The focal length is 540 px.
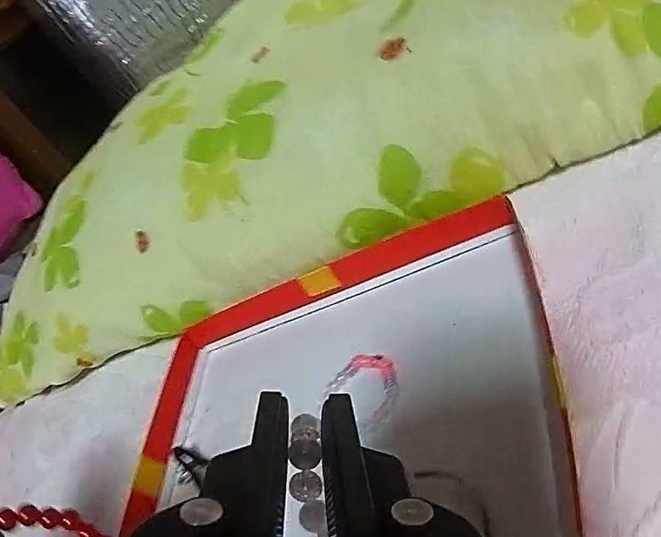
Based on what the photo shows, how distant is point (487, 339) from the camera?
10.82 inches

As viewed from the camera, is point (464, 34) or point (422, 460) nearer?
point (422, 460)

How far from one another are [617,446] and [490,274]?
0.423 ft

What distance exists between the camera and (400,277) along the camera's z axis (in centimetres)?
34.3

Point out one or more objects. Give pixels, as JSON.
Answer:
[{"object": "clear bead bracelet", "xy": [305, 477]}]

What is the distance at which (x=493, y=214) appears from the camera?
1.011 feet

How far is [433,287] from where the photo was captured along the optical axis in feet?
1.055

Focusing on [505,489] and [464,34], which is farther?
[464,34]

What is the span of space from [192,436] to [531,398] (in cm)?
23.7

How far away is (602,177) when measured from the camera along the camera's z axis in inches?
12.08

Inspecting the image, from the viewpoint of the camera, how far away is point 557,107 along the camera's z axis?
29.7cm

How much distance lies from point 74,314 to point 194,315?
0.481 ft

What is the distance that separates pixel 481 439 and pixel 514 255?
114mm

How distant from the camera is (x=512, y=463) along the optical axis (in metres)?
0.222

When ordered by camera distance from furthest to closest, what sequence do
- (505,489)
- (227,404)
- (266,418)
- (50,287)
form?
(50,287) > (227,404) > (505,489) > (266,418)

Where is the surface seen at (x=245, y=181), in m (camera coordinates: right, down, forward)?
(-0.063, -0.064, 0.391)

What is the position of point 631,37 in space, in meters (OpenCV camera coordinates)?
(0.185, -0.139, 0.267)

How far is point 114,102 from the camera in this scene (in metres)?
1.019
